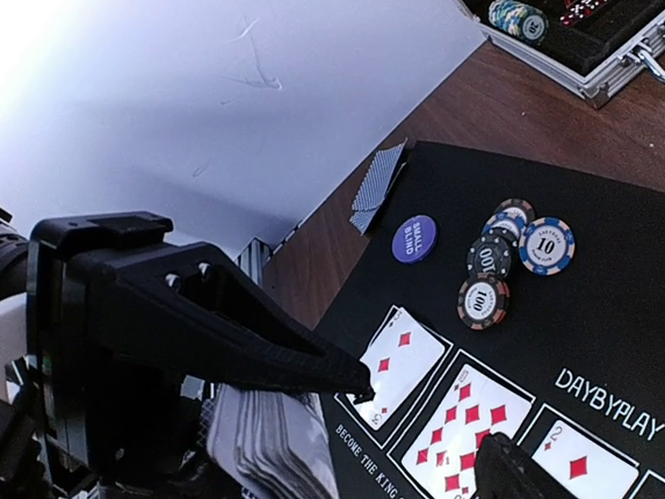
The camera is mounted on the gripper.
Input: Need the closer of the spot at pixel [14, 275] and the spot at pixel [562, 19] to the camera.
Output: spot at pixel [14, 275]
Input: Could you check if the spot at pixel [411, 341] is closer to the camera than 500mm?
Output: yes
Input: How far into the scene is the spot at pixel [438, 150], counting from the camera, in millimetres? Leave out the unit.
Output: 358
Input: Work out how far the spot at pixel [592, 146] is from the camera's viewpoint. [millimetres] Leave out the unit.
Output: 245
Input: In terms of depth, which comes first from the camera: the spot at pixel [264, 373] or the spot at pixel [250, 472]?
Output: spot at pixel [250, 472]
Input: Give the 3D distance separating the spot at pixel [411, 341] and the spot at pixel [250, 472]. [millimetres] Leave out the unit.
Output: 231
